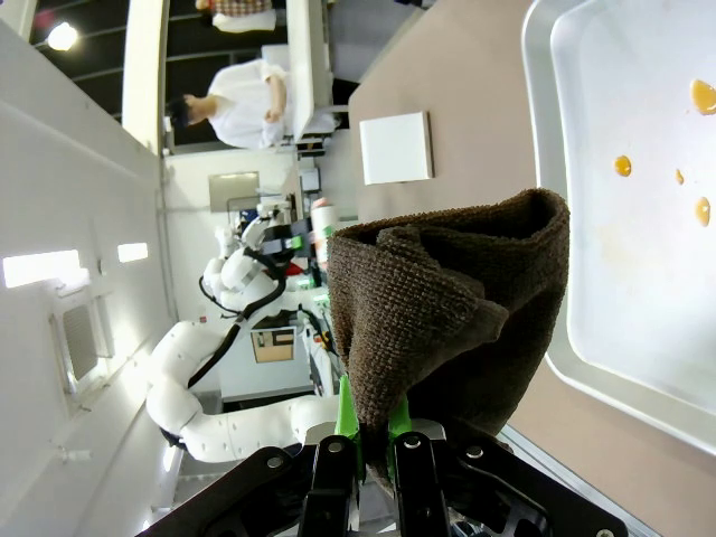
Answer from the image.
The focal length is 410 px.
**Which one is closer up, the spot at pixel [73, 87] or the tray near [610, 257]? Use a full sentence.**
Of the two, the spot at pixel [73, 87] and the tray near [610, 257], the one nearest the camera is the tray near [610, 257].

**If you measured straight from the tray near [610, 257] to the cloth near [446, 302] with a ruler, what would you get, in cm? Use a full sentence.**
The direct distance between the tray near [610, 257] and the cloth near [446, 302] works out to 27.5 centimeters.

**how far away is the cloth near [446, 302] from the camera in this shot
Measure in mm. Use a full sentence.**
From the viewpoint of this photo, the cloth near [446, 302] is 104 millimeters away.

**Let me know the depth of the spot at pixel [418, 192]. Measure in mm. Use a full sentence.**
The range from the camera to the spot at pixel [418, 192] is 685 millimeters.

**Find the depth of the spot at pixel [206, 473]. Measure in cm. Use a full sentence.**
The spot at pixel [206, 473] appears at a camera distance of 406.8 centimeters.

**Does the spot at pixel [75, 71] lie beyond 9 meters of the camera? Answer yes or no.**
no

